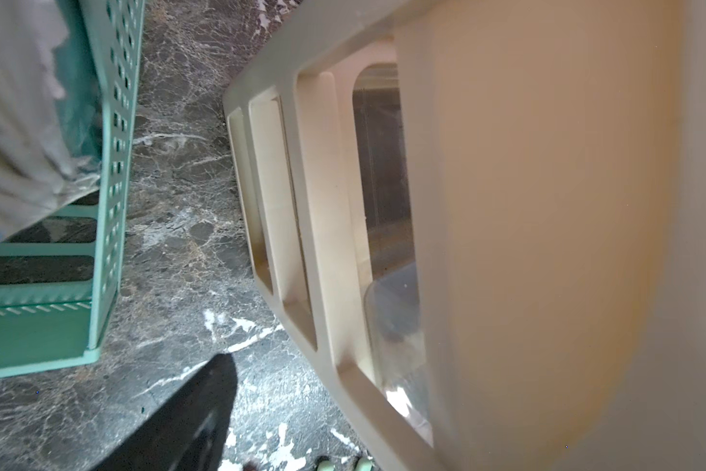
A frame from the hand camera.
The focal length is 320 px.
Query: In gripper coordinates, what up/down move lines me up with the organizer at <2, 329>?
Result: For the arm to point straight at the organizer at <2, 329>, its up/down shift in gripper coordinates is 5.0 centimeters down.
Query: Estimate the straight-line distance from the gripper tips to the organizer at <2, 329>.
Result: The fingertips are 20.9 centimeters from the organizer at <2, 329>.
